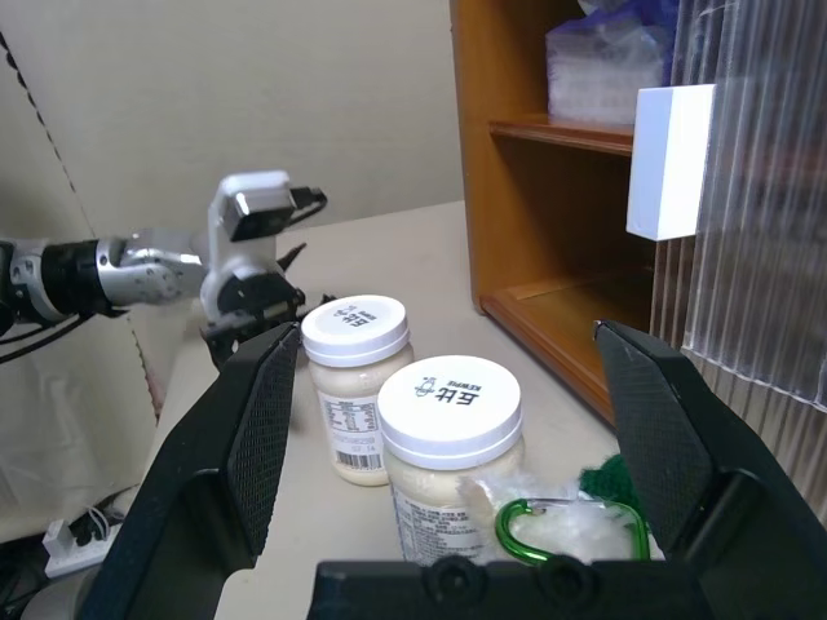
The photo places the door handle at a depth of 18.2 centimeters.
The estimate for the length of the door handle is 5.4 centimeters.
